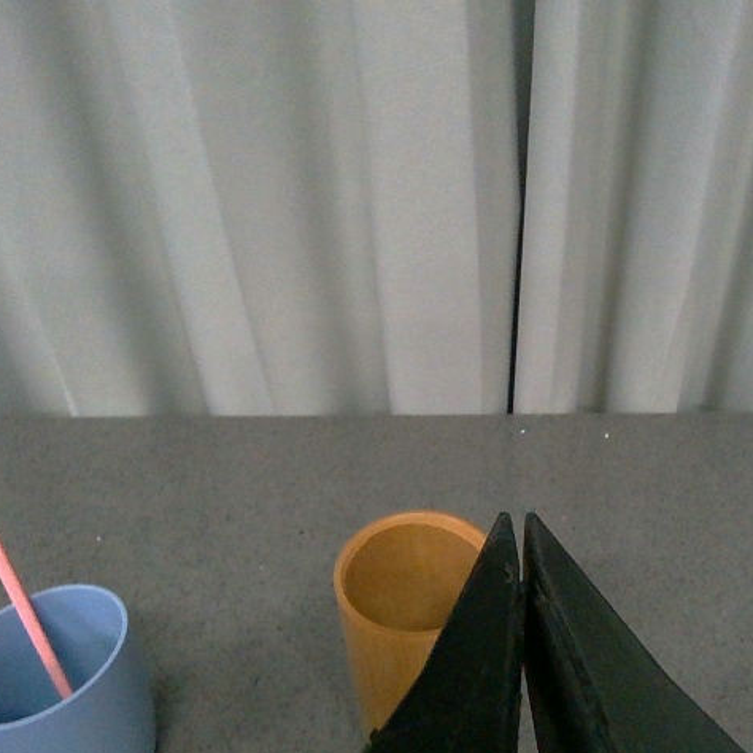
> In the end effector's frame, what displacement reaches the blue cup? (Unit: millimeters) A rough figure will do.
left 232 mm, down 222 mm, forward 116 mm
